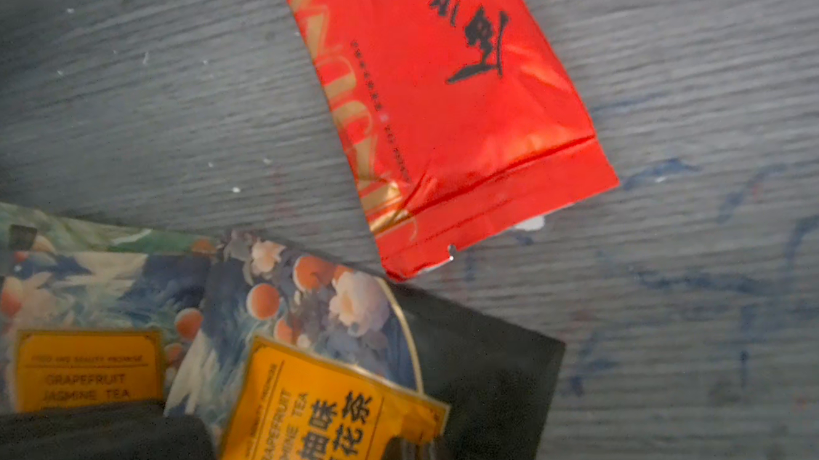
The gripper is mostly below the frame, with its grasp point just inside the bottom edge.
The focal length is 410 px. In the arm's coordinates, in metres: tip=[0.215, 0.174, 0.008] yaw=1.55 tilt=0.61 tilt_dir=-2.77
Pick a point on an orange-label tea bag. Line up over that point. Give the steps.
Orange-label tea bag: pixel (305, 424)
Where the gripper would land: (431, 455)
Offset right in the image ≈ -0.026 m
Offset up in the image ≈ 0.007 m
Image right, in the arm's axes = (cos(yaw), sin(yaw)) = (cos(1.55), sin(1.55)) = (0.021, 1.000)
Image up, in the arm's axes = (-sin(yaw), cos(yaw)) = (-1.000, 0.021)
Move = offset right * image right + offset up * image up = -0.026 * (0.021, 1.000) + 0.007 * (-1.000, 0.021) = (-0.008, -0.026) m
Goal = tip + move = (0.215, 0.174) + (-0.008, -0.026) = (0.207, 0.148) m
Distance to move = sqrt((-0.008)^2 + (-0.026)^2) = 0.027 m
Lined up already (within 0.02 m)? 0.027 >= 0.02, so no
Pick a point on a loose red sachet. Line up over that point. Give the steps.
Loose red sachet: pixel (433, 53)
Where the gripper would land: (431, 455)
Offset right in the image ≈ 0.003 m
Offset up in the image ≈ 0.084 m
Image right, in the arm's axes = (cos(yaw), sin(yaw)) = (cos(1.55), sin(1.55)) = (0.021, 1.000)
Image up, in the arm's axes = (-sin(yaw), cos(yaw)) = (-1.000, 0.021)
Move = offset right * image right + offset up * image up = 0.003 * (0.021, 1.000) + 0.084 * (-1.000, 0.021) = (-0.084, 0.005) m
Goal = tip + move = (0.215, 0.174) + (-0.084, 0.005) = (0.131, 0.179) m
Distance to move = sqrt((-0.084)^2 + 0.005^2) = 0.084 m
Lined up already (within 0.02 m)? 0.084 >= 0.02, so no
